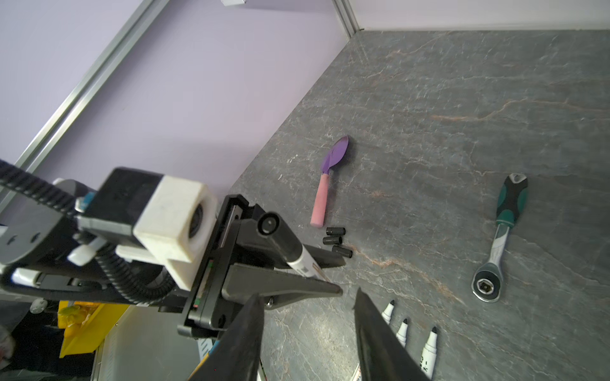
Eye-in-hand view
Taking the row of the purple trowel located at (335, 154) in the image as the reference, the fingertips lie below it.
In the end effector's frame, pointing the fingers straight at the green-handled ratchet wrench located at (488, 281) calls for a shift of 189 mm to the right and 96 mm down.
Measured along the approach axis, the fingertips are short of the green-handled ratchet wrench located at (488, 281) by 97 mm.
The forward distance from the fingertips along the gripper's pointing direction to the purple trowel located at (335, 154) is 374 mm.
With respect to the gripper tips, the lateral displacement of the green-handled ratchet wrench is 189 mm to the right.
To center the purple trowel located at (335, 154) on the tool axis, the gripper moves 59 mm to the right and 60 mm down.
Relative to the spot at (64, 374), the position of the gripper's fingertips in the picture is higher.
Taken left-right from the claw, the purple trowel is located 59 mm to the right.
